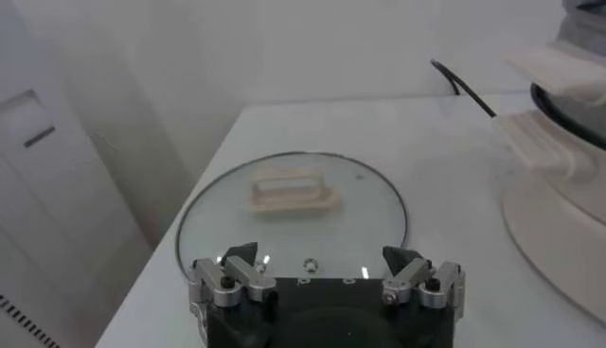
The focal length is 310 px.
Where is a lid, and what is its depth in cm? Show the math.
Position in the image: (312, 204)
Opposite edges: (185, 212), (406, 217)
Size in pixels = √((406 − 185)² + (217 − 212)²) = 221 px
True size ≈ 27.9 cm
Distance from the camera = focal length × true size / size in pixels = 310 × 27.9 / 221 = 39.1 cm
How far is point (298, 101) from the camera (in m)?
0.67
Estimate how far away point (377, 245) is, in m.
0.34
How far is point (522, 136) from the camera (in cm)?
25.6
